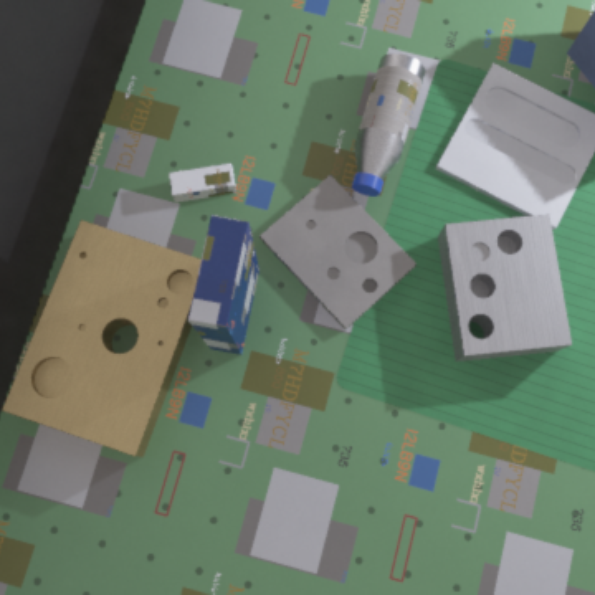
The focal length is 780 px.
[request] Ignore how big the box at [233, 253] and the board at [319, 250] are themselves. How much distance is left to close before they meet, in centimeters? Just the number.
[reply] 2.3
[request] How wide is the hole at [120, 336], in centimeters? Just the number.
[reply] 3.5
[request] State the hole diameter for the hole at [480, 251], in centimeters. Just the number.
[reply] 2.0
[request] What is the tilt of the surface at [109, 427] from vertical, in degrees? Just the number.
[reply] 90
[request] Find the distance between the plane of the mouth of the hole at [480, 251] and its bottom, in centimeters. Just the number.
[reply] 0.4
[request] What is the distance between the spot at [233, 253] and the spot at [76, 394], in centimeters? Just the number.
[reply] 22.8
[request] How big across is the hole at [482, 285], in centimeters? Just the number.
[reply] 2.5
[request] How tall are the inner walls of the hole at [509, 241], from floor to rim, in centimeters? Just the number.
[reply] 2.3
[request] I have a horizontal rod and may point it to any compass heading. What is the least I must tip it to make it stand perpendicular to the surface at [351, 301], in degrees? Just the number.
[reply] 90
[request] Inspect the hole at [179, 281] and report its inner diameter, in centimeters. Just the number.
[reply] 2.5
